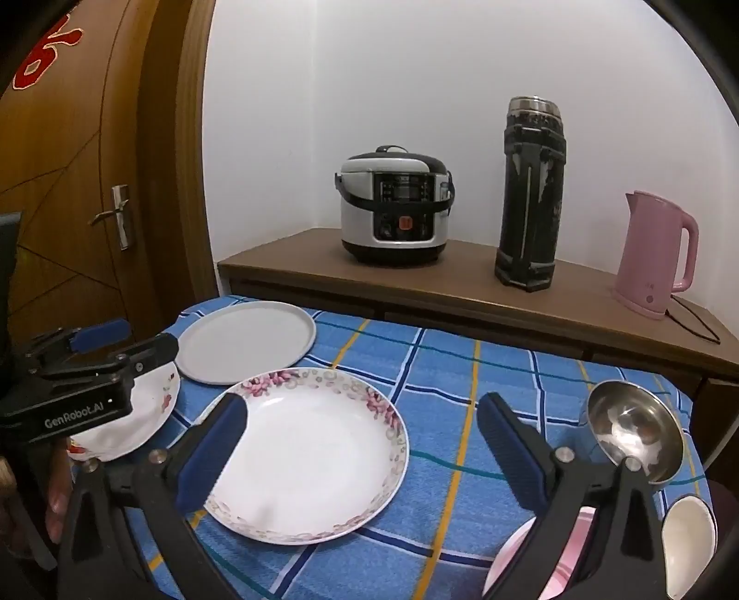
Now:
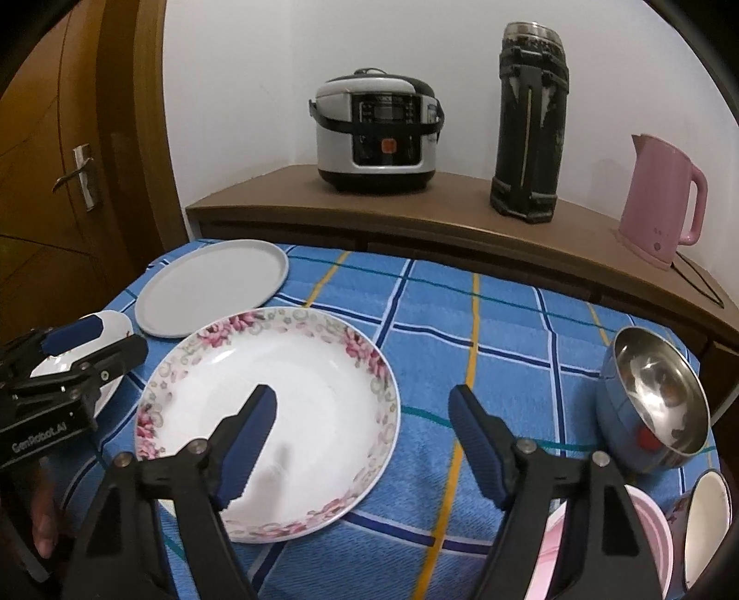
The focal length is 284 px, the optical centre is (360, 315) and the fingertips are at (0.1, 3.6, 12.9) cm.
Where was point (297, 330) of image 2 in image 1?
[327, 388]
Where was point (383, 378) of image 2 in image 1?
[396, 428]
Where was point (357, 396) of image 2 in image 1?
[374, 441]
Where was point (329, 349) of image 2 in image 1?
[353, 404]
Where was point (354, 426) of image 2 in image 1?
[372, 463]
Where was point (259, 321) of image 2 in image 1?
[295, 378]
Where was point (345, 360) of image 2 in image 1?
[366, 413]
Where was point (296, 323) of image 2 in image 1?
[326, 382]
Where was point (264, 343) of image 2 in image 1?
[298, 396]
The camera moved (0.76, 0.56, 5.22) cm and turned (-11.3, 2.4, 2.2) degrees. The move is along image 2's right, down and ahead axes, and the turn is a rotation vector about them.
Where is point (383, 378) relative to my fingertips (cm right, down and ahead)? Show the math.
Same point in image 1: (396, 428)
Lens distortion: too large to triangulate
Estimated depth ≈ 17.8 cm
Right of the camera ≈ 1.5 cm
Down from the camera ≈ 4.1 cm
From the fingertips = (right, down, depth) - fingertips = (1.5, 4.1, 17.8) - (0.1, 3.6, 12.9) = (1.4, 0.5, 4.9) cm
If I closed now, would that point be between the fingertips? no
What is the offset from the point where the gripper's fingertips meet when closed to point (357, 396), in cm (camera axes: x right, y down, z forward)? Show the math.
Same point in image 1: (374, 441)
Lens distortion: too large to triangulate
Estimated depth ≈ 18.3 cm
Right of the camera ≈ -0.2 cm
Down from the camera ≈ 5.4 cm
From the fingertips = (right, down, depth) - fingertips = (-0.2, 5.4, 18.3) - (0.1, 3.6, 12.9) = (-0.3, 1.8, 5.4) cm
If I closed now, would that point be between the fingertips? no
